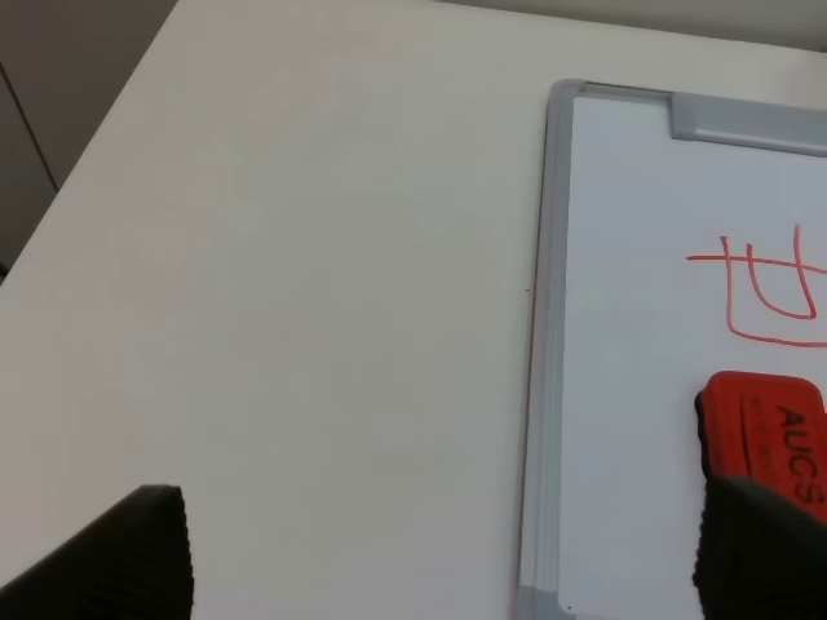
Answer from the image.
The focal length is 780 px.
how much to nudge the hand left or right for the eraser @ (769, 428)
Answer in cm.
Answer:
16.5 cm to the right.
How far is it, along the gripper's heading, from the fingertips to the eraser @ (769, 428)? Answer in cm.
Answer:
22.5 cm.
